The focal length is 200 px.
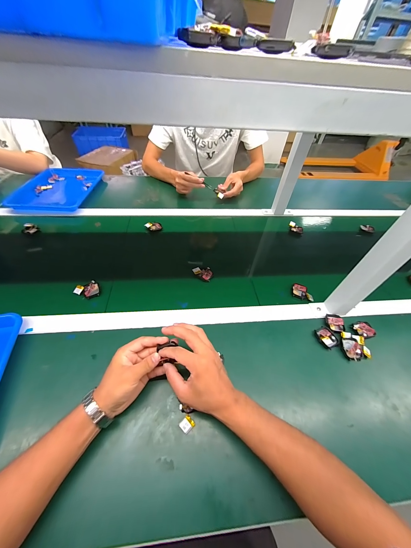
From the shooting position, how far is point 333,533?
0.769ft

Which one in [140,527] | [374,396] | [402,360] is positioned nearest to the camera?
[140,527]

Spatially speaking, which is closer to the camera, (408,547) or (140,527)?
(408,547)

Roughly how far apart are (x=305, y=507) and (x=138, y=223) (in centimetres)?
72.5

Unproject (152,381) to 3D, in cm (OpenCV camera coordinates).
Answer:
(-9.8, 19.9, 37.4)

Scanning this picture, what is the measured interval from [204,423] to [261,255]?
71.5cm

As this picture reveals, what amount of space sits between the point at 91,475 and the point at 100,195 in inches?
32.99

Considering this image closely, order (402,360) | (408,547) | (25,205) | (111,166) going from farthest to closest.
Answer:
(111,166), (25,205), (402,360), (408,547)

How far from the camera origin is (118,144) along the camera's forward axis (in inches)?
87.76

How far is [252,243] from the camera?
129.2cm

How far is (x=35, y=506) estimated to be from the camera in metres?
0.25

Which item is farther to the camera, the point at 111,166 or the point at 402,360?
the point at 111,166

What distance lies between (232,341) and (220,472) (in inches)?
8.12

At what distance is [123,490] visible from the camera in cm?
28.3

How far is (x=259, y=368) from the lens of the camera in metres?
0.41

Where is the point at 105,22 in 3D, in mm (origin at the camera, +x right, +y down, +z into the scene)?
(-70, -176, 142)

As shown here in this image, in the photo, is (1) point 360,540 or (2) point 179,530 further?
(2) point 179,530

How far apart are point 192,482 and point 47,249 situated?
1.25 m

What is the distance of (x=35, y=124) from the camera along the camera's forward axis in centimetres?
84.5

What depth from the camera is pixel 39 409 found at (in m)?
0.34

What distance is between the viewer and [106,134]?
220.9 centimetres

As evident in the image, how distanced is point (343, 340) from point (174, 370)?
371 millimetres

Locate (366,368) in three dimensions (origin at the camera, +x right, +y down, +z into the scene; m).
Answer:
(0.325, 0.191, 0.409)
